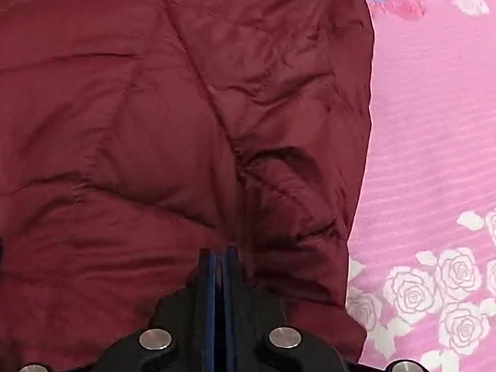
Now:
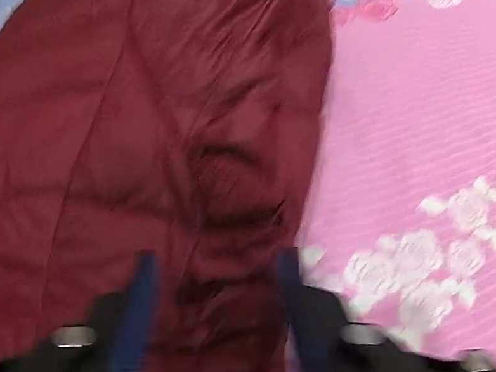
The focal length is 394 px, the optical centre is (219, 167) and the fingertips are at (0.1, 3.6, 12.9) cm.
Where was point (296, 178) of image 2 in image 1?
[348, 186]
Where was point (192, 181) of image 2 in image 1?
[239, 183]
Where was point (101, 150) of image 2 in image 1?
[131, 137]
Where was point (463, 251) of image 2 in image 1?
out of view
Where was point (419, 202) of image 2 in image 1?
[457, 217]
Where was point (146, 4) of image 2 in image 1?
out of view
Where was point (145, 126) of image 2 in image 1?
[185, 114]
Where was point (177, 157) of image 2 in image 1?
[222, 154]
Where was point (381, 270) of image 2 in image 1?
[421, 288]
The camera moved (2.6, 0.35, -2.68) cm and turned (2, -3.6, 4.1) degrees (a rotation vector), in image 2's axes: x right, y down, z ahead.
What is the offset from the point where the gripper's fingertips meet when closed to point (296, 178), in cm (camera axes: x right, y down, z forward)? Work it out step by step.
Same point in image 1: (348, 186)
Lens distortion: small
With the camera's turn undone = (348, 186) rotated by (-2, 3.6, -4.1) degrees = (378, 190)
Shift in x = 378 − 296 = 82 px
Pixels from centre = 378 − 219 = 159 px
Depth = (focal length × move right − pixels from centre × move ahead) / shift = (394 × 2.6 − 159 × (-2.68)) / 82 = (1024.4 − (-426.12)) / 82 = 1450.52 / 82 = 17.7 cm
Right of the camera = (x − centre x) × depth / focal length = (296 − 219) × 17.7 / 394 = 3.5 cm
Down from the camera = (y − centre y) × depth / focal length = (178 − 167) × 17.7 / 394 = 0.5 cm
Offset = (right, down, depth) − fingertips = (3.5, 0.5, 17.7) − (0.1, 3.6, 12.9) = (3.4, -3.1, 4.8) cm
Between the fingers? no
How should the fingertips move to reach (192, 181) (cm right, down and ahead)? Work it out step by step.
Same point in image 1: (239, 183)
Lens distortion: small
With the camera's turn undone = (239, 183) rotated by (-2, 3.6, -4.1) degrees = (266, 195)
Shift in x = 266 − 192 = 74 px
Pixels from centre = 266 − 219 = 47 px
Depth = (focal length × move right − pixels from centre × move ahead) / shift = (394 × 2.6 − 47 × (-2.68)) / 74 = (1024.4 − (-125.96)) / 74 = 1150.36 / 74 = 15.5 cm
Right of the camera = (x − centre x) × depth / focal length = (192 − 219) × 15.5 / 394 = -1.1 cm
Down from the camera = (y − centre y) × depth / focal length = (181 − 167) × 15.5 / 394 = 0.6 cm
Offset = (right, down, depth) − fingertips = (-1.1, 0.6, 15.5) − (0.1, 3.6, 12.9) = (-1.2, -3.0, 2.6) cm
Between the fingers? no
